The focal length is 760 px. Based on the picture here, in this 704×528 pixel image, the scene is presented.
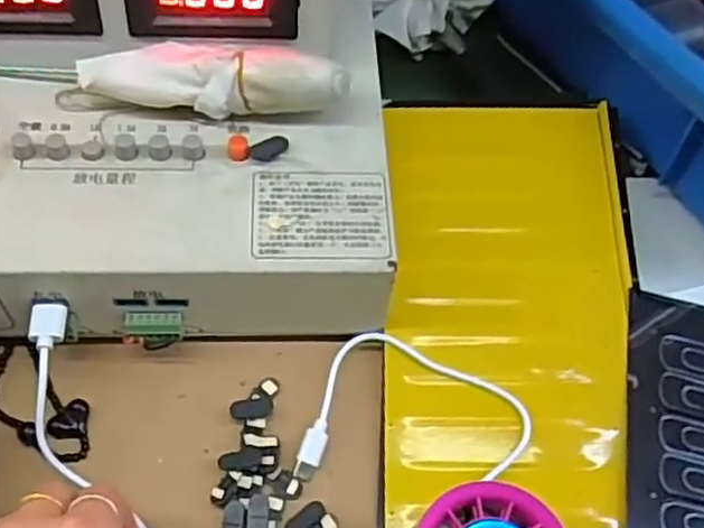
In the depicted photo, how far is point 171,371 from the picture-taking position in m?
0.358

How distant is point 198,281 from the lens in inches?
15.53

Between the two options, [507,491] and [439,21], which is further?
[439,21]

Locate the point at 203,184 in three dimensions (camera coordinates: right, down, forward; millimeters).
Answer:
(-76, -40, 390)

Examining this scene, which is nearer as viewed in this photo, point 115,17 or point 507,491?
point 507,491

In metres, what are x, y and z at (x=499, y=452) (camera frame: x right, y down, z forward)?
(0.063, 0.081, 0.325)

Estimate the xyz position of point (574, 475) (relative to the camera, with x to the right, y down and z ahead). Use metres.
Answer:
(0.095, 0.090, 0.323)

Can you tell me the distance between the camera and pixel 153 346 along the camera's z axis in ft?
1.216

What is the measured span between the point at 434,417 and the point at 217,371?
4.17 inches

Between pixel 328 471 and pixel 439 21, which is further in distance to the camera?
pixel 439 21

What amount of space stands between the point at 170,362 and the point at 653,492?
226 mm

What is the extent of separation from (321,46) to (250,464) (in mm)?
202

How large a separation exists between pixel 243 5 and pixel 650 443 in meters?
0.270

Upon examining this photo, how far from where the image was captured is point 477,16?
501mm

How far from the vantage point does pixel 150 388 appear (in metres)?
0.348

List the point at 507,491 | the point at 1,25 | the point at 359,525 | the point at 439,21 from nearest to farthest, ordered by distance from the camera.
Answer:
the point at 507,491 < the point at 359,525 < the point at 1,25 < the point at 439,21

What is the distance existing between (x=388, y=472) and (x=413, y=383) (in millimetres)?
42

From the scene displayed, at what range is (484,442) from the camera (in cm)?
32.9

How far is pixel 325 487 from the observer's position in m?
0.329

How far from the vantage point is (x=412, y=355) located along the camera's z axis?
35.4cm

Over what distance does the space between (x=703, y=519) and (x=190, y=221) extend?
27.6 cm

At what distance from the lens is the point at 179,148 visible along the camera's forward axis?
1.257 feet

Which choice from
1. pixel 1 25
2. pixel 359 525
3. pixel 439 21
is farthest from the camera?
pixel 439 21
